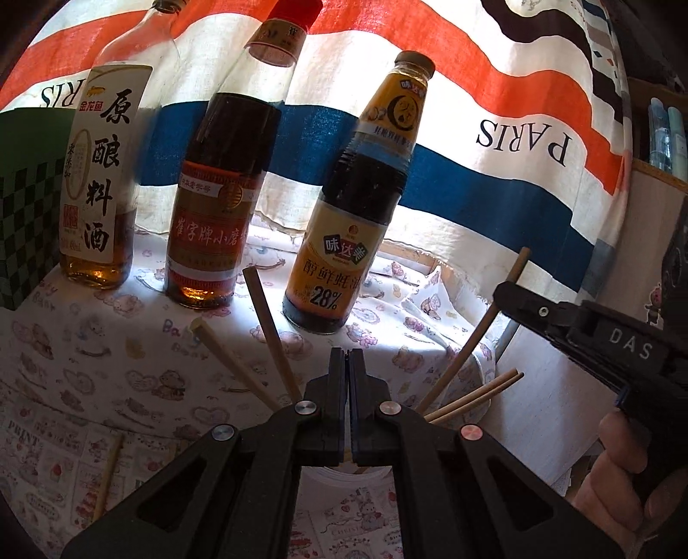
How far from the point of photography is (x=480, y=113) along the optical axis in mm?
211

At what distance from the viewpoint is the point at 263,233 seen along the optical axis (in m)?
0.270

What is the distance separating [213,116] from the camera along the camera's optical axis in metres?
0.127

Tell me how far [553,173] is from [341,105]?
18.8cm

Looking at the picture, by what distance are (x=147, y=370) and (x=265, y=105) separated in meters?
0.204

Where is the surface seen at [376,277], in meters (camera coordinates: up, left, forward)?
(0.013, -0.044, 0.337)

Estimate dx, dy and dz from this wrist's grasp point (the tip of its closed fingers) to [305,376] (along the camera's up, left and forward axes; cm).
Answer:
(-3.7, 3.0, 7.5)

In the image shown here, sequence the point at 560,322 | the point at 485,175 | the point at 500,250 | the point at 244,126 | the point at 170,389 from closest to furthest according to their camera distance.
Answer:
the point at 560,322 → the point at 244,126 → the point at 170,389 → the point at 500,250 → the point at 485,175

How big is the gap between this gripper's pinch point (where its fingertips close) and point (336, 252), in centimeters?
8.1

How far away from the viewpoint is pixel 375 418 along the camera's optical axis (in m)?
0.076

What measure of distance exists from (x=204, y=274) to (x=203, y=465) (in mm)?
141

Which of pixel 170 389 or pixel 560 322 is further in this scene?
pixel 170 389

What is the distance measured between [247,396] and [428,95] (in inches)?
12.09

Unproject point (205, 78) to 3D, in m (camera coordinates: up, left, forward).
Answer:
(0.147, 0.097, 0.124)

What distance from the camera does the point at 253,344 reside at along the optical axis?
17.7cm

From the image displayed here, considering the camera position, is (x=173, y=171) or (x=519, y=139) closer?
(x=173, y=171)

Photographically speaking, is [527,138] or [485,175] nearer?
[527,138]

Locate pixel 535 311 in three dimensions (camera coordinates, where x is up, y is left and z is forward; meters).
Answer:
(-0.013, -0.104, 0.114)

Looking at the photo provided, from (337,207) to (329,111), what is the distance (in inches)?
3.08

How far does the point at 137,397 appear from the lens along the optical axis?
0.157m

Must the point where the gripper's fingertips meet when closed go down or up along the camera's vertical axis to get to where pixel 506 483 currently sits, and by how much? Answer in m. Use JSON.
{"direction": "down", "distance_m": 0.018}

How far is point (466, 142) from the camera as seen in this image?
0.227 meters

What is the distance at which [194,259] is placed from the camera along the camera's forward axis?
159 mm

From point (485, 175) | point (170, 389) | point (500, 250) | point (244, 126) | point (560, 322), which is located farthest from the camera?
point (485, 175)

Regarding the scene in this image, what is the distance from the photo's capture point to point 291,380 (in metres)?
0.162

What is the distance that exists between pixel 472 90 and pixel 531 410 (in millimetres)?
388

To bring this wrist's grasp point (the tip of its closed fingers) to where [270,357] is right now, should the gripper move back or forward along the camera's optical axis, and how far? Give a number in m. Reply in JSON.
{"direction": "forward", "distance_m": 0.055}
